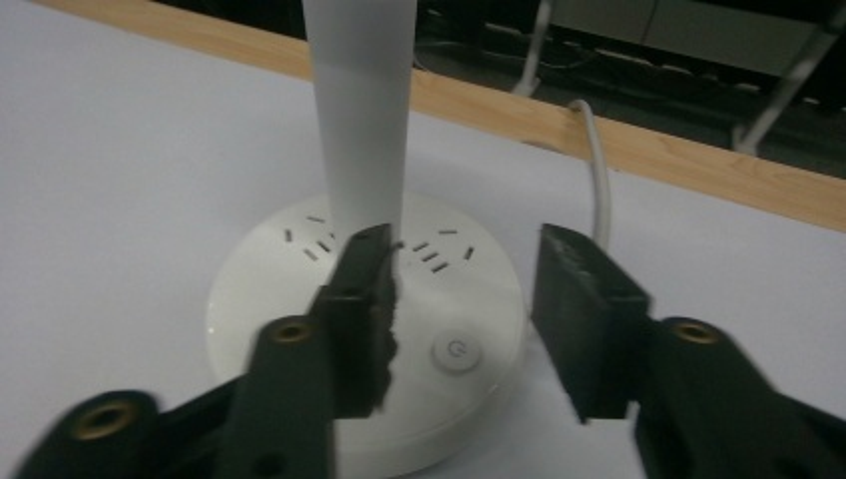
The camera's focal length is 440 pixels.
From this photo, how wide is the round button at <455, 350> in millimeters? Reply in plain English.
Roughly 16 mm.
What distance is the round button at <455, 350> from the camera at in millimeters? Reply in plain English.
The round button at <455, 350> sits about 144 mm away.
